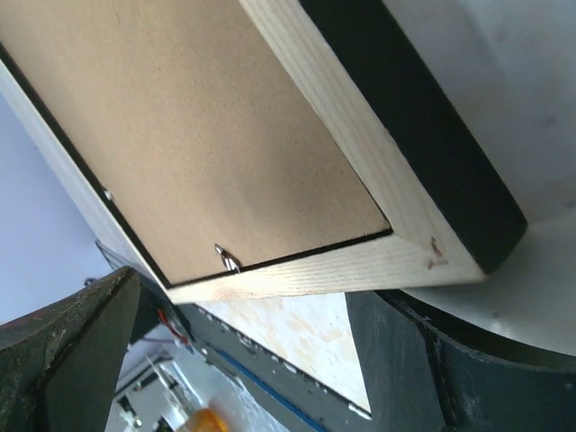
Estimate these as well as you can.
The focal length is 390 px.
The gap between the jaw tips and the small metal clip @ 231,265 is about 72 mm.
